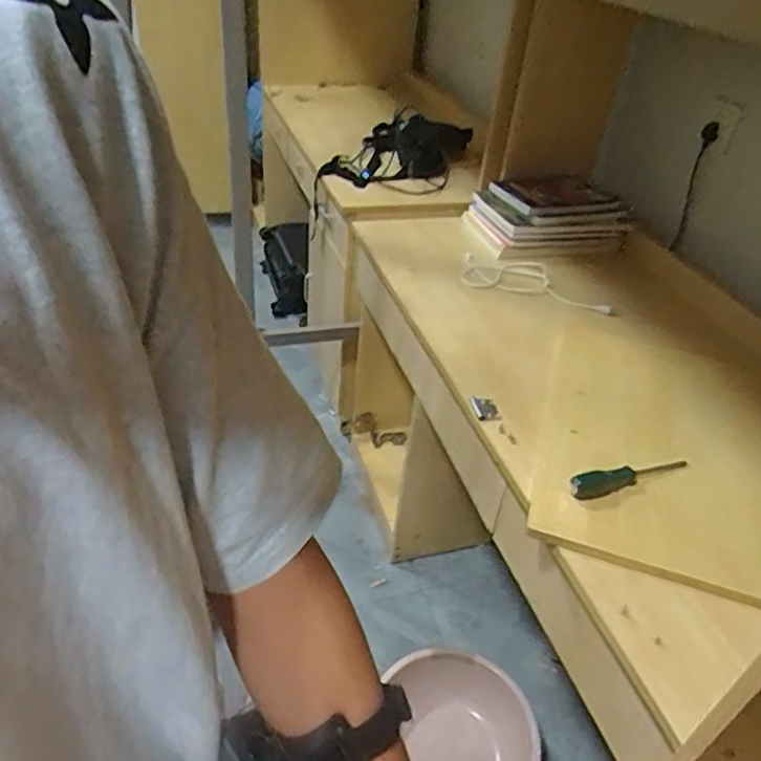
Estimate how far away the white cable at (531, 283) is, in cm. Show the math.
Edges: (461, 275), (612, 306)
Actual size ≈ 30.0 cm
Size in the image = √((612 - 461)² + (306 - 275)²) = 154 px
Focal length ≈ 630 px
Distance = focal length × actual size / size in the image = 630 × 30.0 / 154 = 122.7 cm
